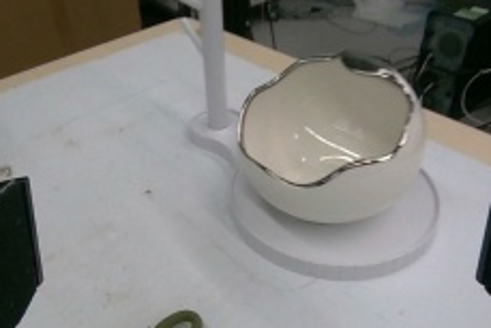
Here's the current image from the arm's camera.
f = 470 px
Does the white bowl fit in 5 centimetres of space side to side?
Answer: No.
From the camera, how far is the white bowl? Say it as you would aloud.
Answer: Thirty-eight centimetres.
